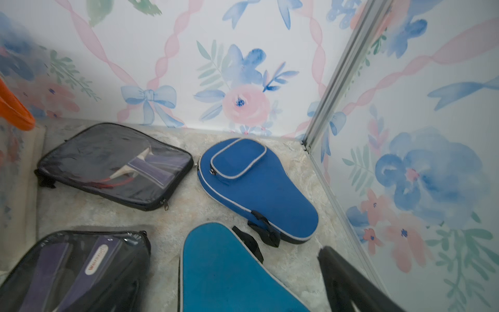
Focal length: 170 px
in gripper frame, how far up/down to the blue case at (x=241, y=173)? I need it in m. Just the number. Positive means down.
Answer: 0.132
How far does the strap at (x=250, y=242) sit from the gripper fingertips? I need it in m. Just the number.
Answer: 0.262
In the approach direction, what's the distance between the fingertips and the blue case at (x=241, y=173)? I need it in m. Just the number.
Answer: 0.290
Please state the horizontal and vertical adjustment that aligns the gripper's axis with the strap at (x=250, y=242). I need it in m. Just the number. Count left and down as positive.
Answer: (-0.018, 0.200)
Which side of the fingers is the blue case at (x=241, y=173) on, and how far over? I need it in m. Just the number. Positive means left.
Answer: -0.001
